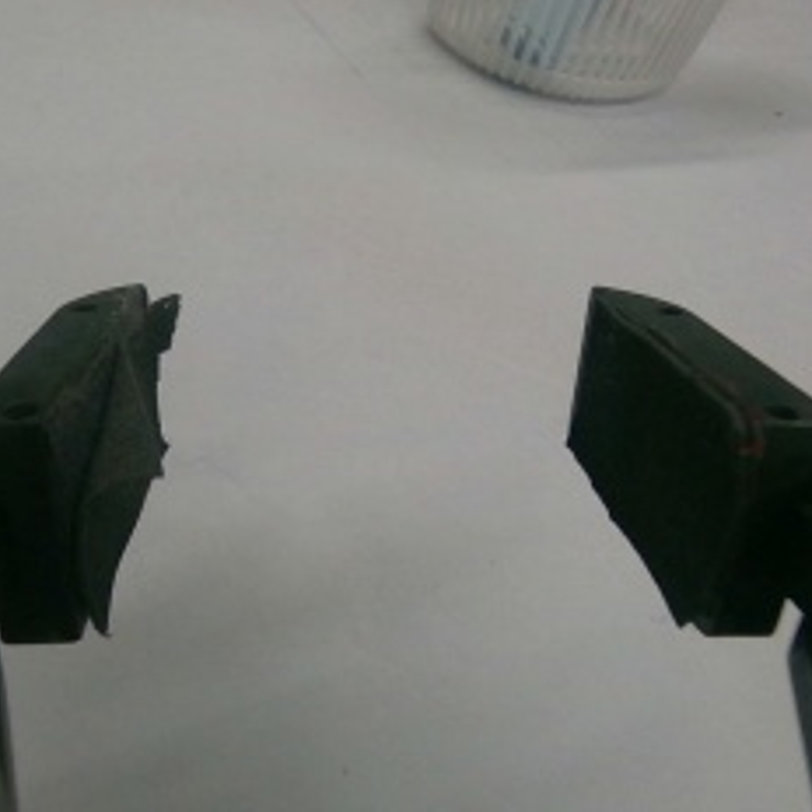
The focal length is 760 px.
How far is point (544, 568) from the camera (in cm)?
16.6
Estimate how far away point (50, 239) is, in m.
0.205
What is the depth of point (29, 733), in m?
0.124
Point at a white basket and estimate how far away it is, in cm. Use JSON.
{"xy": [579, 33], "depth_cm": 30.0}
